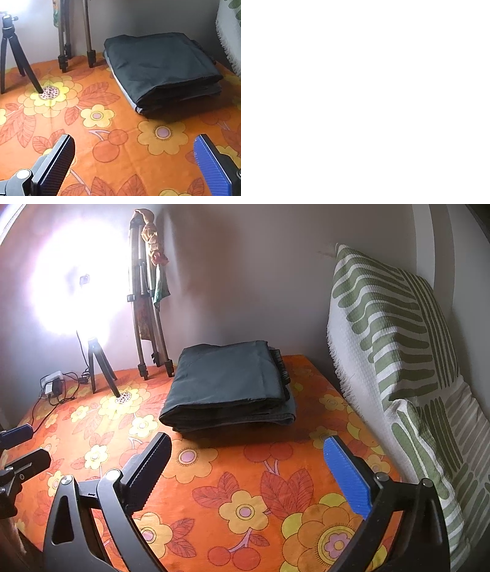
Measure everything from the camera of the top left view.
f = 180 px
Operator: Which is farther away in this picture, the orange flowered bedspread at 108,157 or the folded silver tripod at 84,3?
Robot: folded silver tripod
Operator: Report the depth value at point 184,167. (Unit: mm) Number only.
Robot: 292
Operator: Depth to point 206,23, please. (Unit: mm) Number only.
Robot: 680
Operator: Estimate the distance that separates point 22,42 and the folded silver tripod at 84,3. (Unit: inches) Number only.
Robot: 10
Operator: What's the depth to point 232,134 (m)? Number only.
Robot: 0.35
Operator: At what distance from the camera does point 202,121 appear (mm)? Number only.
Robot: 382
